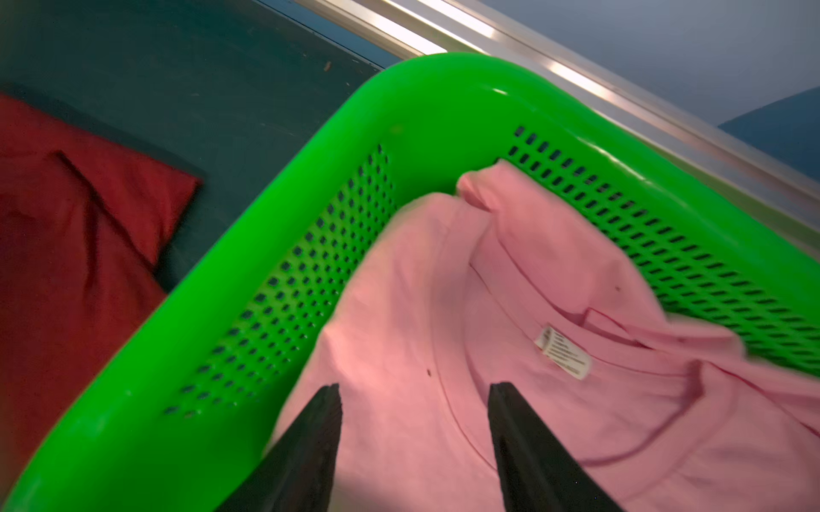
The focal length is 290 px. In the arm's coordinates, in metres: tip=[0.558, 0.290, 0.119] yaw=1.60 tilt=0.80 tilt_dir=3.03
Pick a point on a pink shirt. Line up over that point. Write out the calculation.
Pink shirt: pixel (443, 333)
Spot straight below the gripper: (390, 387)
Error right in the image ~ 0.032 m
Error up in the image ~ 0.029 m
Image right, in the arm's axes = (cos(yaw), sin(yaw)) = (cos(1.60), sin(1.60)) = (-0.029, 1.000)
Image up, in the arm's axes = (-sin(yaw), cos(yaw)) = (-1.000, -0.029)
Move = error right * image right + error up * image up = 0.032 * (-0.029, 1.000) + 0.029 * (-1.000, -0.029) = (-0.030, 0.031) m
Goal = tip + move = (0.558, 0.290) + (-0.030, 0.031) = (0.528, 0.321) m
Length of the move = sqrt((-0.030)**2 + 0.031**2) = 0.043 m
Lined up to begin with (within 0.02 m)? 0.043 >= 0.02, so no
